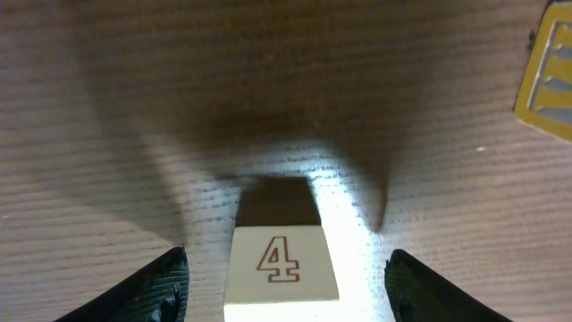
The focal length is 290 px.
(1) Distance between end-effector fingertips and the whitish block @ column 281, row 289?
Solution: about 0.8 inches
